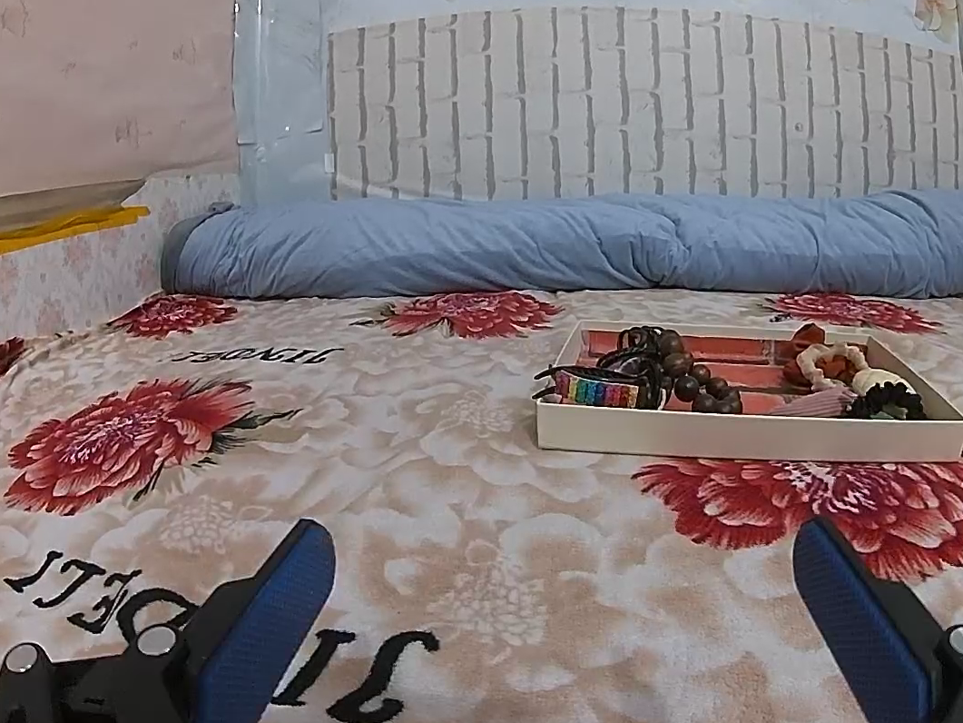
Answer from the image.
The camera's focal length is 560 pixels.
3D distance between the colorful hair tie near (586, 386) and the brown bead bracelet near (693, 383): 3.5 in.
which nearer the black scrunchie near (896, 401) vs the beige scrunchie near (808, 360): The black scrunchie.
